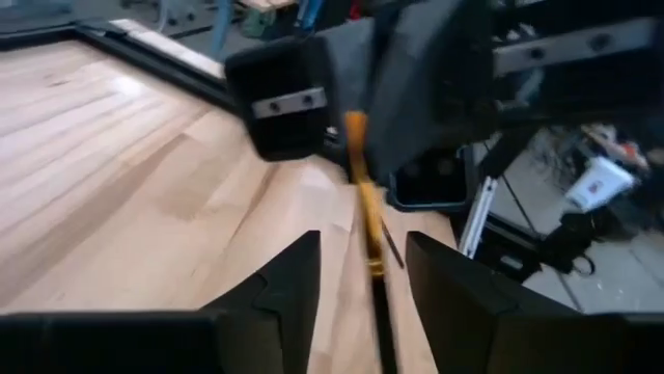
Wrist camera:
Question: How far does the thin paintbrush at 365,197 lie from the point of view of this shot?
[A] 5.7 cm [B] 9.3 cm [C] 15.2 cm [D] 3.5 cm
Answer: B

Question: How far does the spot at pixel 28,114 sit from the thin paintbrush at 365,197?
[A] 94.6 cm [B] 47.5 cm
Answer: B

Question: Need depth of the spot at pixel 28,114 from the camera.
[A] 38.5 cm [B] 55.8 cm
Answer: A

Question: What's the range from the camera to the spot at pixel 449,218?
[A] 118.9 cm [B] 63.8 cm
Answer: B

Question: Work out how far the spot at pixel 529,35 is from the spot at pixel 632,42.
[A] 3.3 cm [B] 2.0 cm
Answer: A

